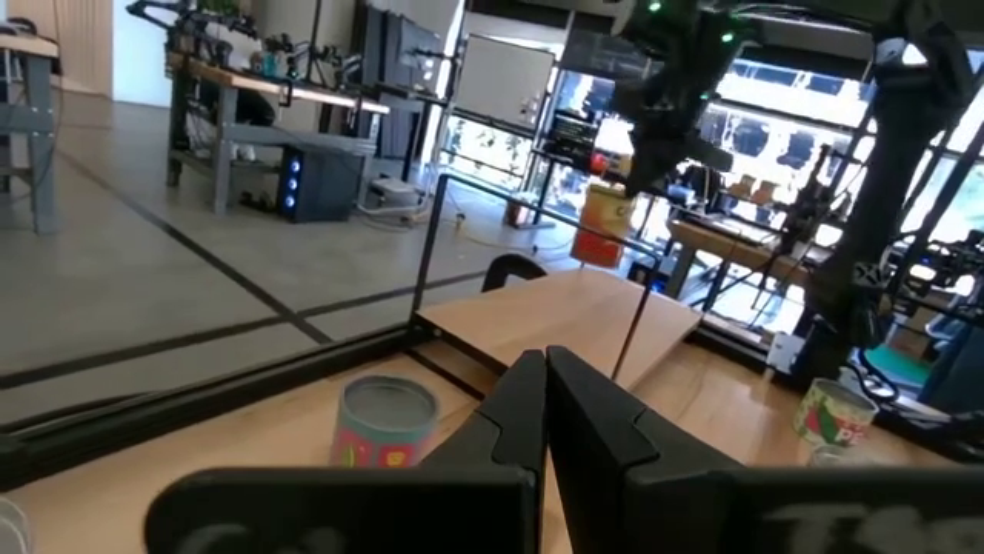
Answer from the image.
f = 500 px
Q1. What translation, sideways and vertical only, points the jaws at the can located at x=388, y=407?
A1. left 8.2 cm and down 13.3 cm

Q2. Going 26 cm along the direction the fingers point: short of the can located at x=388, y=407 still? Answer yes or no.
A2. no

